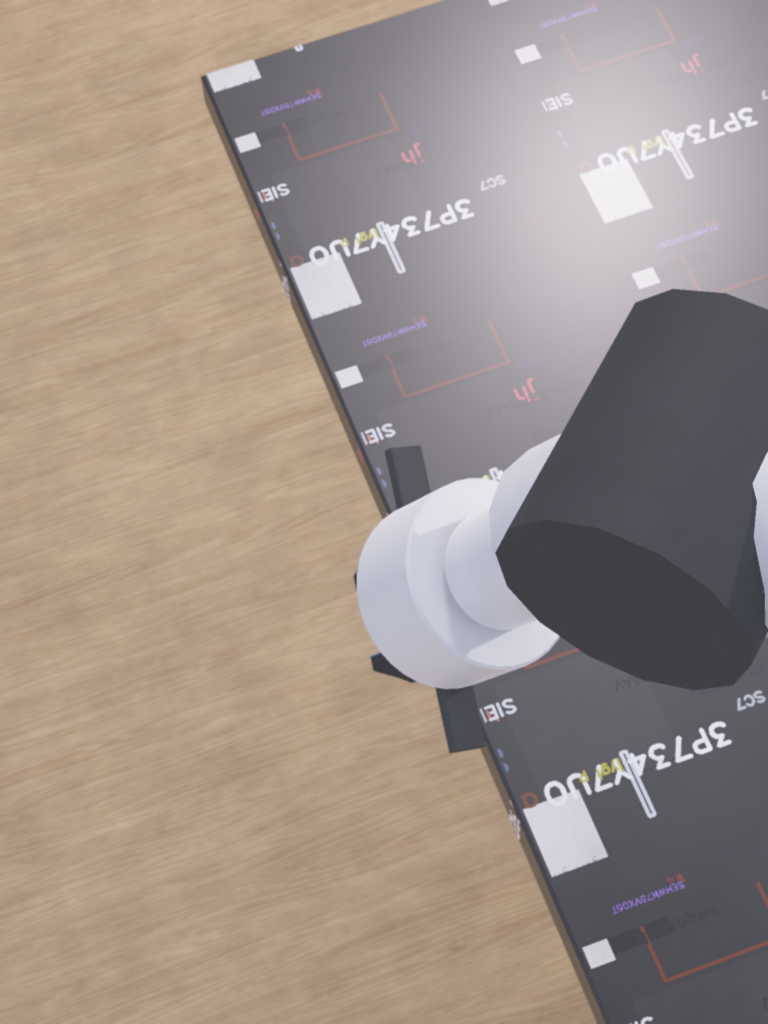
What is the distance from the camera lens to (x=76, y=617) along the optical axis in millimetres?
2061

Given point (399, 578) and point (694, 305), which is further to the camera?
point (399, 578)

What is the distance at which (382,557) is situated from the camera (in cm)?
92.1

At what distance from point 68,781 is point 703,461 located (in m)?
1.294

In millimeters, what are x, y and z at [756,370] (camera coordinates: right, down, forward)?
(126, -48, 785)

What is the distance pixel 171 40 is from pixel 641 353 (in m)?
1.679

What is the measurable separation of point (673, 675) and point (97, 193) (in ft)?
5.165

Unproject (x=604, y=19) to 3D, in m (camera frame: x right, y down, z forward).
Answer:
(0.128, -0.287, 1.353)

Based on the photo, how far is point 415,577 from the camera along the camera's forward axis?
902mm

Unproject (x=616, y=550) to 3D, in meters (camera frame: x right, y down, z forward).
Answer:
(0.076, 0.013, 0.763)

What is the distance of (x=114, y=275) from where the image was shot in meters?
2.247

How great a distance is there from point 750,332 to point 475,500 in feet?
0.558

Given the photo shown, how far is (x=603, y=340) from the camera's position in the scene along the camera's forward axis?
4.070ft

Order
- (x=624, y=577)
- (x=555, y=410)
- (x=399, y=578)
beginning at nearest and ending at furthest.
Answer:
1. (x=624, y=577)
2. (x=399, y=578)
3. (x=555, y=410)

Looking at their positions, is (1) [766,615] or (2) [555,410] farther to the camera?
(2) [555,410]

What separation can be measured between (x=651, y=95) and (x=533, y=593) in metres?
0.579

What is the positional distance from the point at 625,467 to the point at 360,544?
1.320 meters

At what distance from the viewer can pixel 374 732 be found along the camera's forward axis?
199.1 cm

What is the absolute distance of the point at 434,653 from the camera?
91.1cm

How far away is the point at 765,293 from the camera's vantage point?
1.251 m

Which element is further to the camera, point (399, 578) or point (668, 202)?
point (668, 202)

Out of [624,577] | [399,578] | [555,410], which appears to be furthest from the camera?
[555,410]

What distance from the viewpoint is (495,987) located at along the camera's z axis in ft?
6.146
